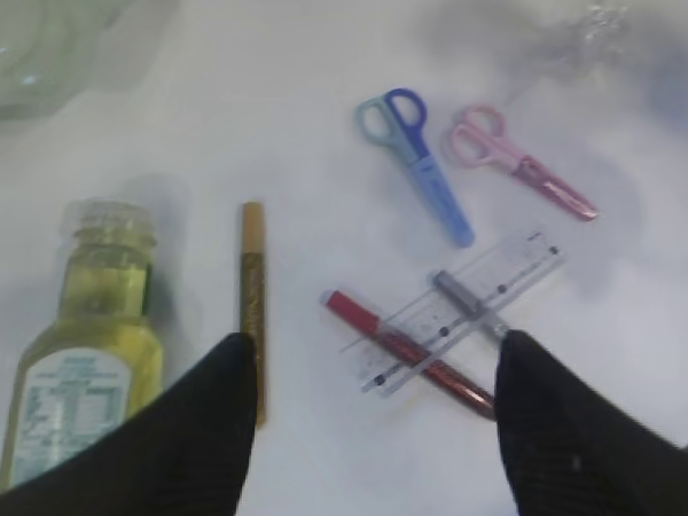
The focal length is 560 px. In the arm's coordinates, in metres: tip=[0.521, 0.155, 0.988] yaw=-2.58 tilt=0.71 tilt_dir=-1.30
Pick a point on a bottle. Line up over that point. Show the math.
Bottle: at (87, 375)
Where the gripper would land: (280, 388)
Offset right in the picture: about -0.092 m
Offset up in the picture: about 0.005 m
Picture right, in the arm's axes = (cos(yaw), sin(yaw)) = (cos(-2.58), sin(-2.58)) = (-0.846, -0.533)
Picture up, in the arm's axes = (-sin(yaw), cos(yaw)) = (0.533, -0.846)
Move = offset right * picture right + offset up * picture up = -0.092 * (-0.846, -0.533) + 0.005 * (0.533, -0.846) = (0.080, 0.045) m
Target = tip + move = (0.521, 0.155) + (0.080, 0.045) = (0.601, 0.200) m
Distance to move = sqrt(0.080^2 + 0.045^2) = 0.092 m
Lined up already (within 0.02 m)? 0.092 >= 0.02, so no
